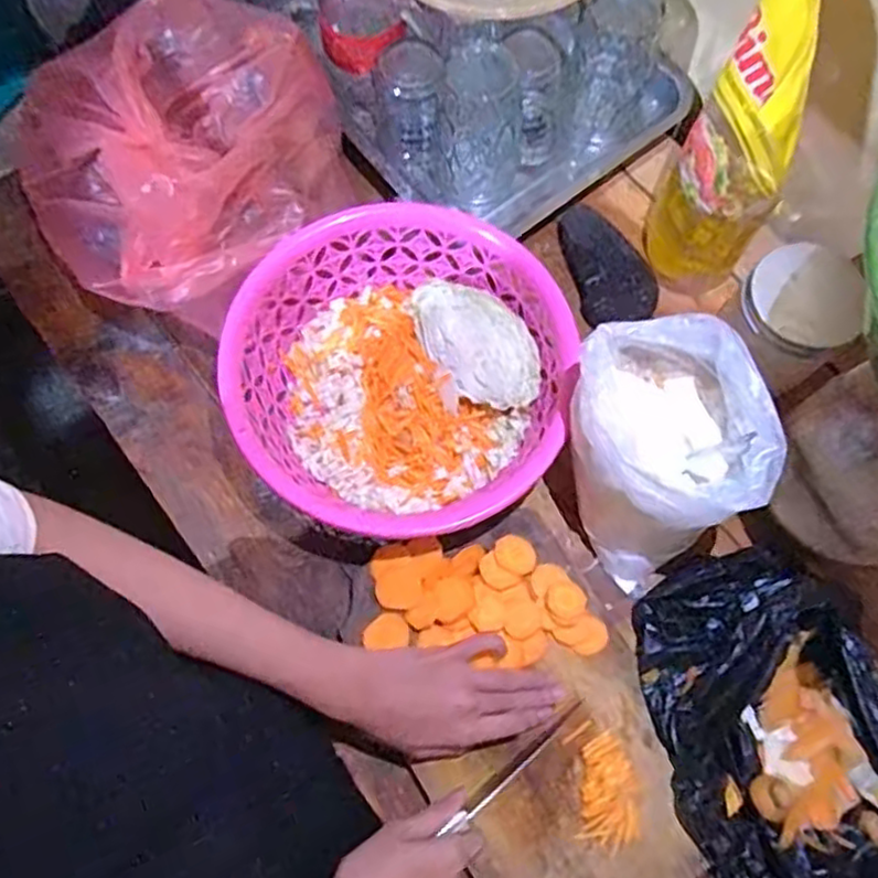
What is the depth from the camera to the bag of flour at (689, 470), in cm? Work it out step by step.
Opposite edges: (637, 321), (637, 596)
Real size across the line of sight ≈ 19.2 cm
Apparent size = 596 - 321 = 275 px
Focal length ≈ 740 px
Depth = focal length × real size / apparent size = 740 × 19.2 / 275 = 51.7 cm
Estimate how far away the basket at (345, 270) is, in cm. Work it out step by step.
Opposite edges: (217, 369), (575, 371)
Real size across the line of sight ≈ 28.1 cm
Apparent size = √((575 - 217)² + (371 - 369)²) = 358 px
Depth = focal length × real size / apparent size = 740 × 28.1 / 358 = 58.1 cm
